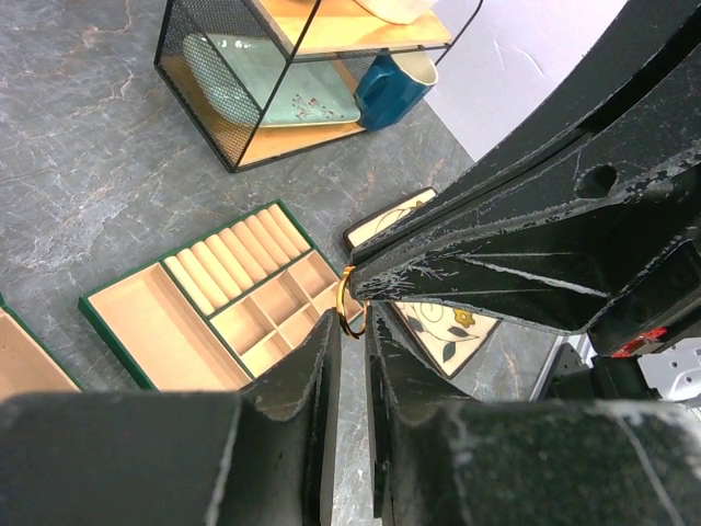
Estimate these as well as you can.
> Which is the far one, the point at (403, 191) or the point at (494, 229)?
The point at (403, 191).
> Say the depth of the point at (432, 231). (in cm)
Around 12.7cm.
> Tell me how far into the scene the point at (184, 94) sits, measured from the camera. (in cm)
Around 47.2cm.
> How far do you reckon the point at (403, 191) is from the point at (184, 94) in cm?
Around 31.4cm.
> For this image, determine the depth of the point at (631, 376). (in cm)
Around 49.0cm.
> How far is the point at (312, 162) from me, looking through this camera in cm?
Around 55.2cm.
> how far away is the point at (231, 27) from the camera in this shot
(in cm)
Around 43.7cm.
